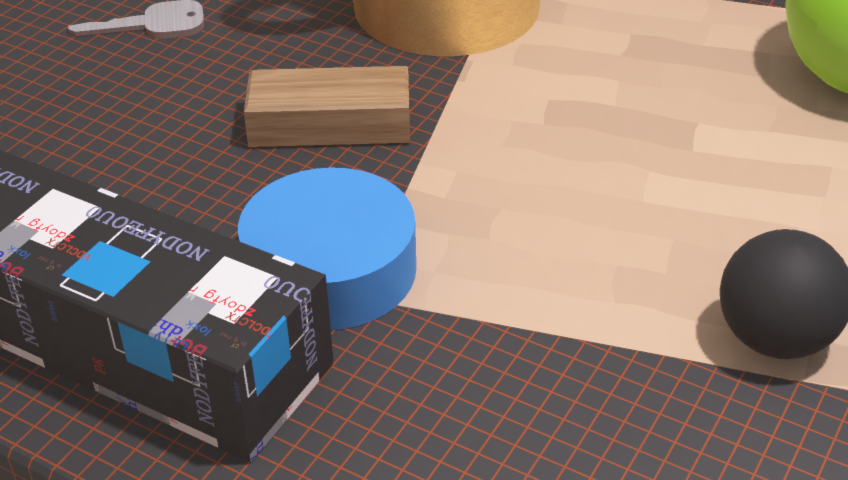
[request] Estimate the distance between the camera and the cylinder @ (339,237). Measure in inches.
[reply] 16.5 inches
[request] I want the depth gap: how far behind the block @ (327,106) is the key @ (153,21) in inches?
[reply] 3.0 inches
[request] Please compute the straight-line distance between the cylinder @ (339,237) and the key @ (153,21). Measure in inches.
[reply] 7.3 inches
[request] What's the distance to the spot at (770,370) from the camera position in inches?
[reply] 15.7 inches
